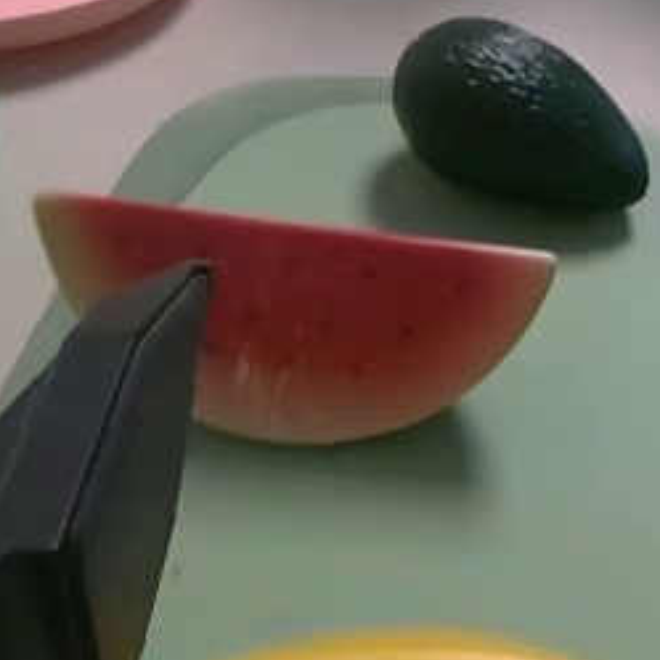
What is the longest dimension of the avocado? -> 3.5 inches.
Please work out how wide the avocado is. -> 2.2 inches.
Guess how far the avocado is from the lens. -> 13.6 inches.
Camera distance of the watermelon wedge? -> 10.3 inches.
